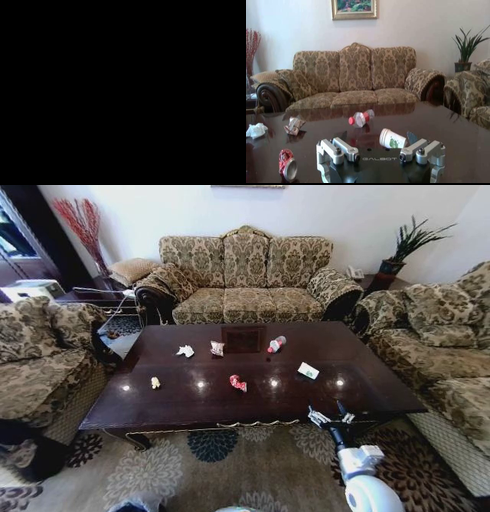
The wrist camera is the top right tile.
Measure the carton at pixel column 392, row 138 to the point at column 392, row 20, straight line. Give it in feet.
6.8ft

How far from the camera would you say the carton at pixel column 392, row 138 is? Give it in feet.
1.6ft

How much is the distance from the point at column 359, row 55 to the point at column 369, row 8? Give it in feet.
2.3ft

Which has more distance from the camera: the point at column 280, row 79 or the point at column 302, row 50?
The point at column 302, row 50

